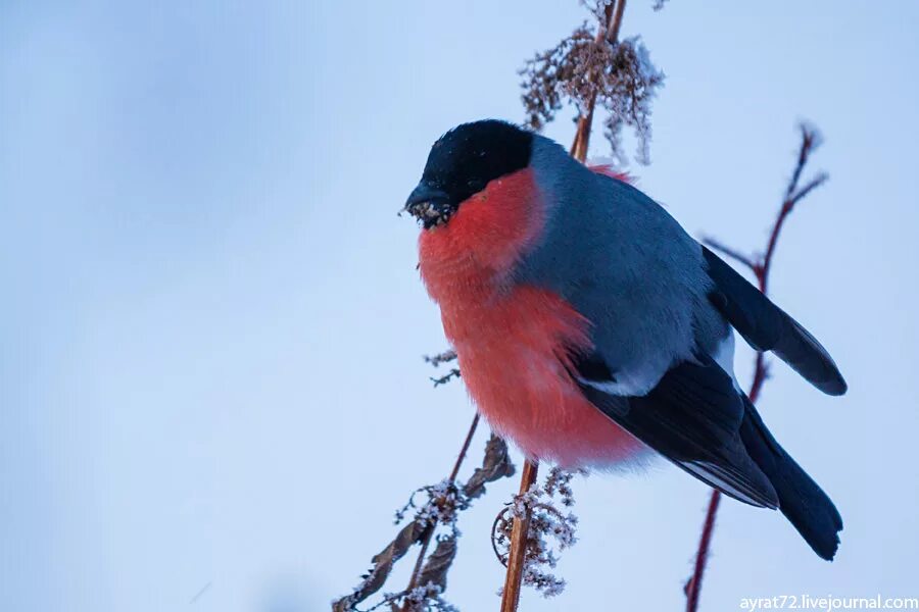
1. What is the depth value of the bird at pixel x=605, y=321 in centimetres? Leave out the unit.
39.7
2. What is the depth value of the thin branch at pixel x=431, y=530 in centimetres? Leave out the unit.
35.4
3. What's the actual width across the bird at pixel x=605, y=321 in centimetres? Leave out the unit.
7.6
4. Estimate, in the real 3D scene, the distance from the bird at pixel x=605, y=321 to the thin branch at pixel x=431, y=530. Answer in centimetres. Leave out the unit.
8.1
